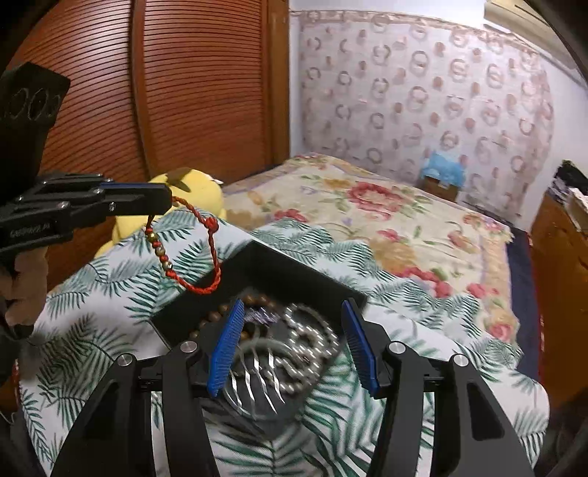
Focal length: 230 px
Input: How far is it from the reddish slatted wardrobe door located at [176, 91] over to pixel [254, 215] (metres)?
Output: They're about 0.628 m apart.
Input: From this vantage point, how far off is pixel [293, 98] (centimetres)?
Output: Somewhere near 185.4 cm.
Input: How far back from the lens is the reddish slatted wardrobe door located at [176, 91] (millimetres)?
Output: Around 661 mm.
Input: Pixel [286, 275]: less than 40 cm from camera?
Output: yes
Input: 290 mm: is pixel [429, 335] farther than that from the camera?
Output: no
